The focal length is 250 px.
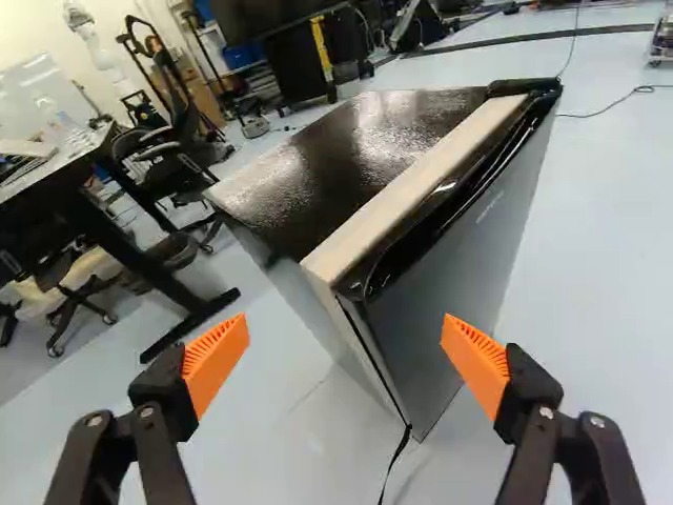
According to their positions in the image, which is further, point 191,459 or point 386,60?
point 386,60

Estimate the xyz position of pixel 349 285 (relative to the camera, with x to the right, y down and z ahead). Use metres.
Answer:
(0.003, 0.020, 0.231)

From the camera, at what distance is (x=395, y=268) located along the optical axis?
0.780ft

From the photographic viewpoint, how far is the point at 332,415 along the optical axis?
2.855 ft

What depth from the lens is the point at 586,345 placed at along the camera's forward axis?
80.5 cm

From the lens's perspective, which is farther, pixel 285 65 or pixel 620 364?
pixel 285 65

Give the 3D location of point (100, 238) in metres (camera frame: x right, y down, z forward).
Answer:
(-0.837, -0.086, 0.835)

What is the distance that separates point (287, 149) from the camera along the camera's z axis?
1.602 ft

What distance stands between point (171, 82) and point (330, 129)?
4.491ft

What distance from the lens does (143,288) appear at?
112.1 centimetres

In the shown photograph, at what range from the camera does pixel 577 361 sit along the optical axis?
2.568 feet

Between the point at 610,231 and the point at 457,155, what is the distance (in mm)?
1243

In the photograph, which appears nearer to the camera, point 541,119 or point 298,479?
point 541,119

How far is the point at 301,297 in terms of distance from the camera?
1.367ft

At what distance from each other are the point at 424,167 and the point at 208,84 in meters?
5.197

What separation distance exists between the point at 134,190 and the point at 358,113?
195.7cm

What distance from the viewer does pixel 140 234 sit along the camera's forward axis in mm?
2377

